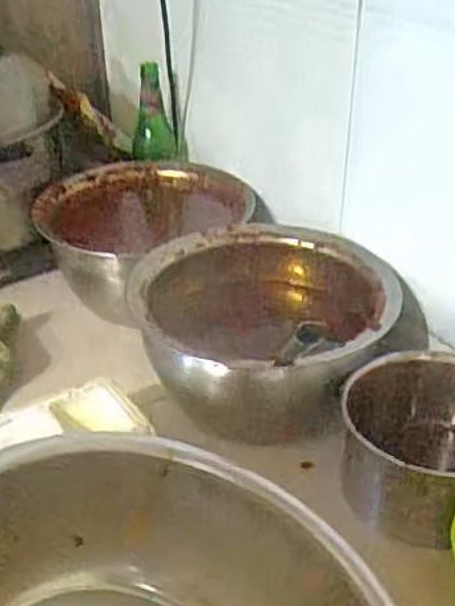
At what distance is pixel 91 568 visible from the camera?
59.3cm

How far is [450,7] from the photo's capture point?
2.558 feet

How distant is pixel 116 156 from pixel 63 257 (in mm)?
241

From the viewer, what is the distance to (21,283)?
1112mm

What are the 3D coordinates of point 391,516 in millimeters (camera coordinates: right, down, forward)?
(164, 216, 743)

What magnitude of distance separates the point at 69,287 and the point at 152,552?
0.55 m

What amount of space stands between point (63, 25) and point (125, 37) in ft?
0.41

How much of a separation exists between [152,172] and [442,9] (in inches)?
19.99

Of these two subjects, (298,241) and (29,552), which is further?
(298,241)

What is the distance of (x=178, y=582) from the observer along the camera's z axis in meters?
0.60

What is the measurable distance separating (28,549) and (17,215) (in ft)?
2.15

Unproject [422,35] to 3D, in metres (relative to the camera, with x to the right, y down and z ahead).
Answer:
(0.201, -0.274, 0.834)

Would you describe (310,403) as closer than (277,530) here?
No

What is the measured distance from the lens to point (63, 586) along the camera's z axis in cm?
56.2

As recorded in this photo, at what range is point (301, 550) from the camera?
1.926 feet

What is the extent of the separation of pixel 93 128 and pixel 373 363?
1.964 feet

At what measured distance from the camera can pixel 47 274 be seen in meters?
1.10

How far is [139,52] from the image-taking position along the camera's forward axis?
4.288 feet

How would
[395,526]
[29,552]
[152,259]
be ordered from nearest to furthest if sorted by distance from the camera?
[29,552] < [395,526] < [152,259]

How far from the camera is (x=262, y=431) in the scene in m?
0.81

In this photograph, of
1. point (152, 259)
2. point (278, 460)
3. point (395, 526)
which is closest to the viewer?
point (395, 526)

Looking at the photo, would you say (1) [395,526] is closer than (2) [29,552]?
No

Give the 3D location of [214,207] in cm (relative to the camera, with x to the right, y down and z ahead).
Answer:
(-2.1, -13.8, 114.5)
